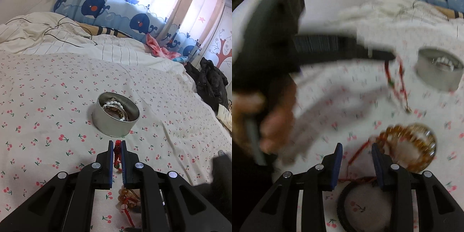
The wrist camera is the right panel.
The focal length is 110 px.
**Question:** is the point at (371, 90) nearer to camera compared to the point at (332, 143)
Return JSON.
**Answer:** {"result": false}

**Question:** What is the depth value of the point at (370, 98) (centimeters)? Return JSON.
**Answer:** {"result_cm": 18.7}

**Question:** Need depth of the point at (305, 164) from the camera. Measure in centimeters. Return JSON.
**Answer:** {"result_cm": 14.5}

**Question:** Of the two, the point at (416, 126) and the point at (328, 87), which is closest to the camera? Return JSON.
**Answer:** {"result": "point at (416, 126)"}

